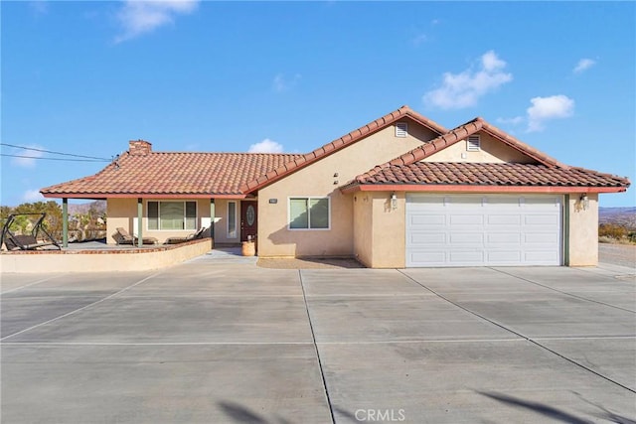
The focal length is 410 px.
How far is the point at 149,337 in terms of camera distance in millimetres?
6344

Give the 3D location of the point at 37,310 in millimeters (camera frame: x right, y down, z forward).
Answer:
(-5507, 1930, 8094)

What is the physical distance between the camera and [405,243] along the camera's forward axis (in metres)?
13.5

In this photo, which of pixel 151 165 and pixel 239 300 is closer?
pixel 239 300

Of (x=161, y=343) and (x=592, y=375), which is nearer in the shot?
(x=592, y=375)

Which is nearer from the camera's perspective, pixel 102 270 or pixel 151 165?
pixel 102 270

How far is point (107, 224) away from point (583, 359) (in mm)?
20633

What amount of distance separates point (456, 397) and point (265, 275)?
8.42 metres

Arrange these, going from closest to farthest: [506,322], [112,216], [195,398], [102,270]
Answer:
[195,398]
[506,322]
[102,270]
[112,216]

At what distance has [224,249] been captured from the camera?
1922 centimetres

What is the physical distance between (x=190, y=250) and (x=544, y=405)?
13.5m

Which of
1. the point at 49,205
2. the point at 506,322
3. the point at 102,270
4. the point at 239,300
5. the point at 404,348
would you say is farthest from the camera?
the point at 49,205

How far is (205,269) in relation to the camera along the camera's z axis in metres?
13.1

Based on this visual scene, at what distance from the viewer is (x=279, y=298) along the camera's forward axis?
29.9ft

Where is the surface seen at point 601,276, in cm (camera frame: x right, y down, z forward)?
(834, 190, 1213)

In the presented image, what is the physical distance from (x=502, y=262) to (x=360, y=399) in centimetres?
1123

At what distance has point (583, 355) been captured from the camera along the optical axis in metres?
5.54

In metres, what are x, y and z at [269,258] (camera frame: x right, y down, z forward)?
(-1.89, 1.84, 16.22)

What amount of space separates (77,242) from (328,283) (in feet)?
55.8

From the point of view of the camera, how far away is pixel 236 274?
1229 centimetres

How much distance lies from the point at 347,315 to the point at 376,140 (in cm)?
1049

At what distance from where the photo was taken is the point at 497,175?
13.8m

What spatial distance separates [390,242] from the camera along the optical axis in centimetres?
1340
